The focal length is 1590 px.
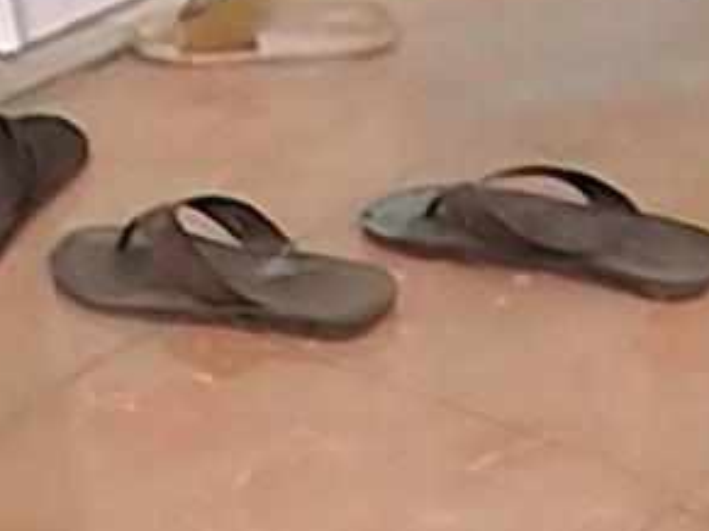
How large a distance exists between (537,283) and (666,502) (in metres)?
0.279

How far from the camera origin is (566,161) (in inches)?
50.16

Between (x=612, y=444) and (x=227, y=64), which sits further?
(x=227, y=64)

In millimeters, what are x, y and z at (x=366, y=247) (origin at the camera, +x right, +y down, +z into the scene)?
(10, -14, 1266)

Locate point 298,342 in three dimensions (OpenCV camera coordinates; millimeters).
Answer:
(-40, 55, 1125)

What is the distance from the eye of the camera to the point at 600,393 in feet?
3.390

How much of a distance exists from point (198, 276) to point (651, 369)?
1.107 ft

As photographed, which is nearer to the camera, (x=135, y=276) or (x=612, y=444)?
(x=612, y=444)

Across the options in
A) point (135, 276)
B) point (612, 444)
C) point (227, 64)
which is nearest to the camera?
point (612, 444)

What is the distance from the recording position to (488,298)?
1.164 metres

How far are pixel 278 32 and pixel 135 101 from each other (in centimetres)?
16.3

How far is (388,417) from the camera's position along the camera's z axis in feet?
3.359

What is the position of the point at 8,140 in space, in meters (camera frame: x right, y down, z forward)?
(-0.304, -0.110, 1.406)

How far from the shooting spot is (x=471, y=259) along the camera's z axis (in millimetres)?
1191

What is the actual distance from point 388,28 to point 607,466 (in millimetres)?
849

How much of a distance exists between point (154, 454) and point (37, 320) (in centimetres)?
24.1

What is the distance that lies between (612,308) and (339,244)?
10.33 inches

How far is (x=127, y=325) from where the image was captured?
1185 mm

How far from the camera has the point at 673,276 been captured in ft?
3.622

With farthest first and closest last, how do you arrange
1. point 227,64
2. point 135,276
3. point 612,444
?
point 227,64 → point 135,276 → point 612,444

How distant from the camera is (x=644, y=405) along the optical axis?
1.010 metres

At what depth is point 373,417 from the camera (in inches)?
40.40
